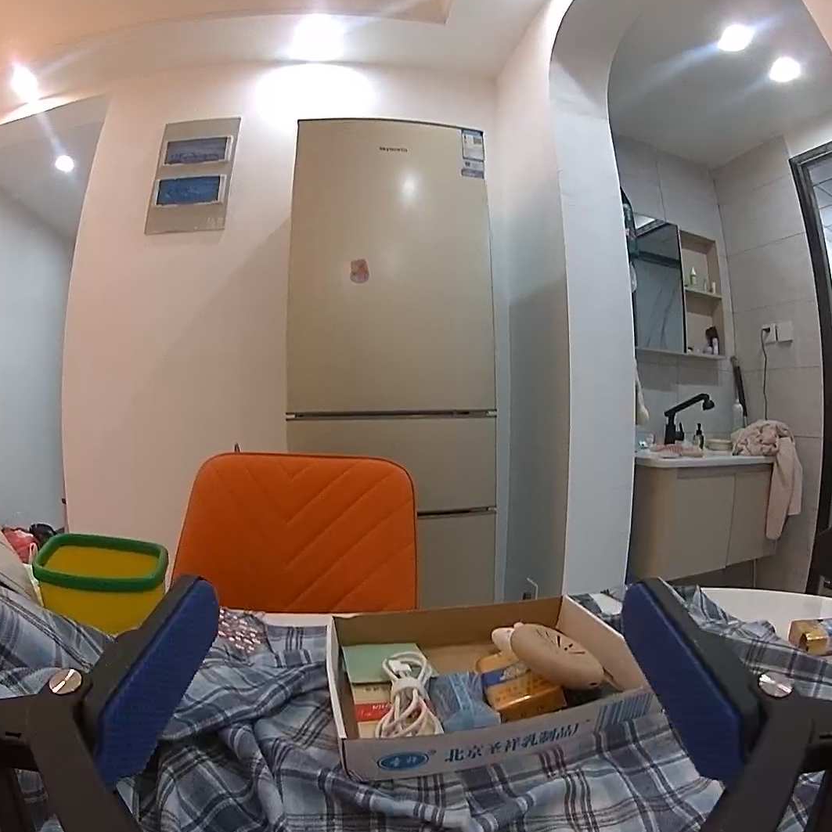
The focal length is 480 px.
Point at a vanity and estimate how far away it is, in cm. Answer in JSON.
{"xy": [699, 512], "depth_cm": 141.6}
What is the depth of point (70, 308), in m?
1.41
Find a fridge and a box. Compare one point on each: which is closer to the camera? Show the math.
Fridge: pixel (390, 271), depth ~ 113.2 cm
Box: pixel (455, 635), depth ~ 43.9 cm
Compare the depths: 43.9 < 113.2
Closer: box
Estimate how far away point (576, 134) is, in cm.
128.8
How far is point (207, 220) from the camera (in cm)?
149.4
